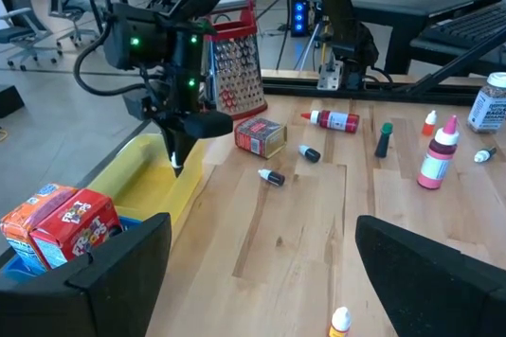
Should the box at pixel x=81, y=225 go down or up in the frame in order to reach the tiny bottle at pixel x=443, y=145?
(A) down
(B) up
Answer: B
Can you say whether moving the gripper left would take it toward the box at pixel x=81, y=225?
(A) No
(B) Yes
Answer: B
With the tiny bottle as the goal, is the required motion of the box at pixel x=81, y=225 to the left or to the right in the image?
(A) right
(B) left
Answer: A
